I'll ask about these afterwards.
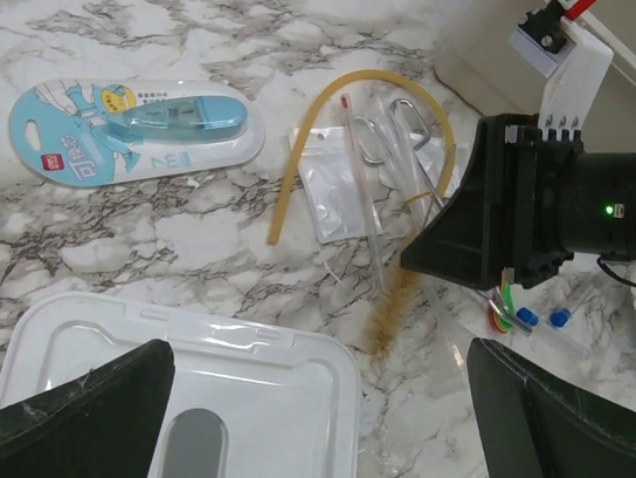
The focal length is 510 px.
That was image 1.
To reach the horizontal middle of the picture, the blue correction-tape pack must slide right.
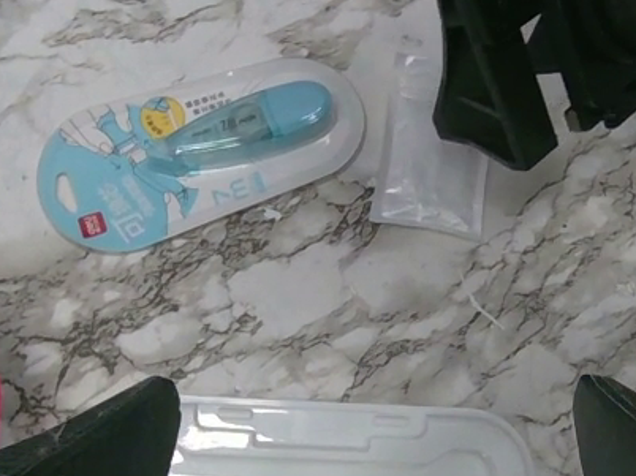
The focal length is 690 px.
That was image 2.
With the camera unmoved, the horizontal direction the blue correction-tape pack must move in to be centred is right.
